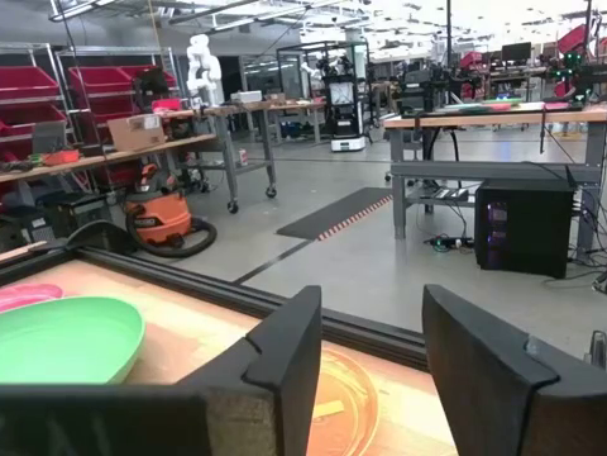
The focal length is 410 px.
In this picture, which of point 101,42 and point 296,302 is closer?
point 296,302

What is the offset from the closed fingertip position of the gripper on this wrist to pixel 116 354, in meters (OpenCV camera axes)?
(-0.200, 0.105, 0.306)

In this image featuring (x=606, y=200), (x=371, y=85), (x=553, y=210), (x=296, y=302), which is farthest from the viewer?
(x=371, y=85)

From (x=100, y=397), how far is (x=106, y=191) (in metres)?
3.557

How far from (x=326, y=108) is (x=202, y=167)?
229.6 cm

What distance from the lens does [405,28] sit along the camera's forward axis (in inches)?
200.93

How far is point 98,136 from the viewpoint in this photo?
131.92 inches

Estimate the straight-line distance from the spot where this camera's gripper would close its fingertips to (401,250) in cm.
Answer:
262.1

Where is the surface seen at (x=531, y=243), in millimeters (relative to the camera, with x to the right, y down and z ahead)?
(1257, 87, 2170)

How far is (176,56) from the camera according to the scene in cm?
499.3

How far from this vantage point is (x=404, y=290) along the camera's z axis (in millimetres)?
2170

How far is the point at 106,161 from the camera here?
280.1 centimetres

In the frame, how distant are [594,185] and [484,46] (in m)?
3.074

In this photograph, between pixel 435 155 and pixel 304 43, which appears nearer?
pixel 435 155

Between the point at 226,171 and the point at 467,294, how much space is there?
235.6 cm

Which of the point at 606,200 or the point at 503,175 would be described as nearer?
the point at 503,175

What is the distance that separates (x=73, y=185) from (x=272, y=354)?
349.0 centimetres

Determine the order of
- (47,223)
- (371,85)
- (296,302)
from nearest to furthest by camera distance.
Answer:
(296,302) → (47,223) → (371,85)

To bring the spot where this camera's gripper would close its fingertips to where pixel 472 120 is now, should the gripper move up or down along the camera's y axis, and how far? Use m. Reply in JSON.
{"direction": "up", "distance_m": 0.622}

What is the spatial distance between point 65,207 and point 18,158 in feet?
4.196

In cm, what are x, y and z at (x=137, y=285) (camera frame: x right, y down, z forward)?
(-23.3, 8.1, 59.3)

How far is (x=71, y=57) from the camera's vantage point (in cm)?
395.7

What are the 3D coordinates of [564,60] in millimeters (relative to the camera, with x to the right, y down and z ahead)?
(1569, -1007, 2350)

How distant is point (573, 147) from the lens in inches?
103.69

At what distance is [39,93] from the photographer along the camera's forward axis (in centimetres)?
352.5

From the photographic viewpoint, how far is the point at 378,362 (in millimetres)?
373

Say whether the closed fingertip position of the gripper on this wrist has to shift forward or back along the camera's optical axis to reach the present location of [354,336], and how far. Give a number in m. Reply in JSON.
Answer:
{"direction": "forward", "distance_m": 0.294}
